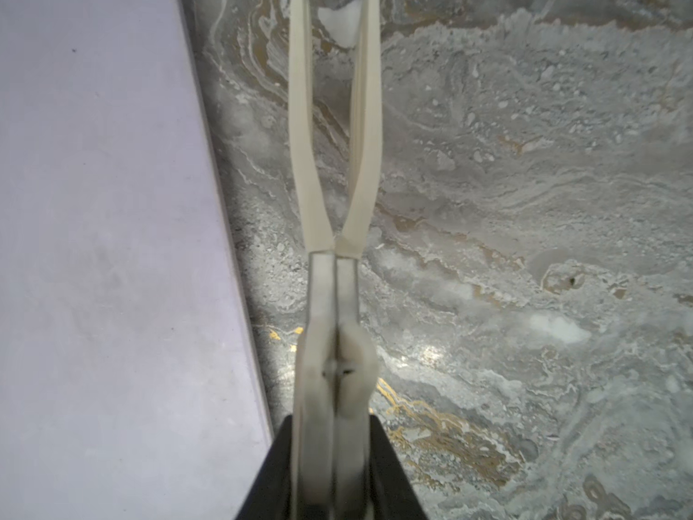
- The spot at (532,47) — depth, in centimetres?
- around 14 cm
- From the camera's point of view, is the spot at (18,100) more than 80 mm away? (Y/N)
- Y
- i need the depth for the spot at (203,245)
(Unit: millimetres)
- around 154 mm
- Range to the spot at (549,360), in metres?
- around 0.17 m
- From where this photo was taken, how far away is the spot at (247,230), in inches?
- around 6 in
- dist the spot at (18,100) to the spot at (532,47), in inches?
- around 9 in
